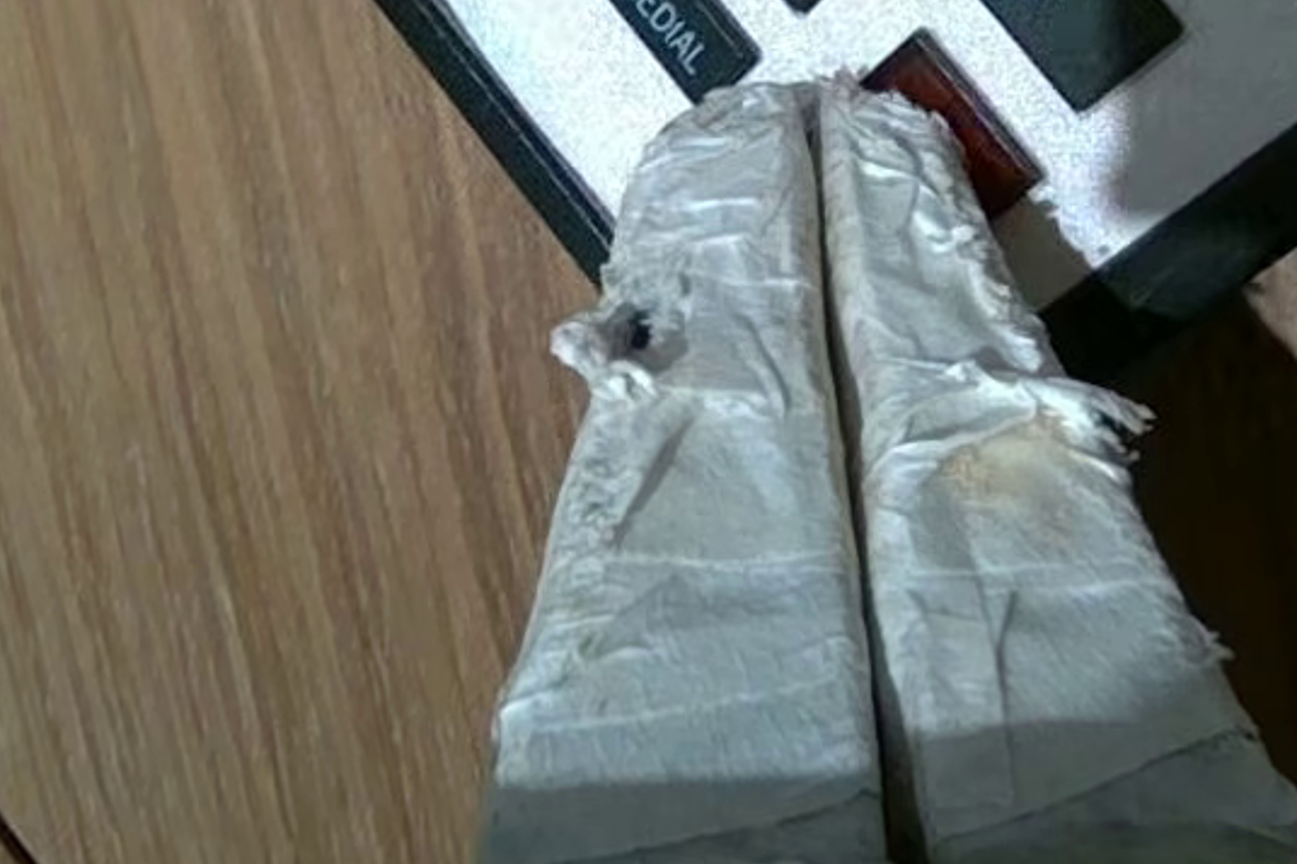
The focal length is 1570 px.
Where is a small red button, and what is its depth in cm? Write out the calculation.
Pixel: (918, 71)
Edge pixels: (893, 54), (1015, 201)
Size in the image = √((1015 - 893)² + (201 - 54)²) = 191 px
True size ≈ 1.4 cm
Distance from the camera = focal length · true size / size in the image = 1570 · 1.4 / 191 = 11.5 cm
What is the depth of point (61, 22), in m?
0.196
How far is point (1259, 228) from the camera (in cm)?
10.6
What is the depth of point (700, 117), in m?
0.115
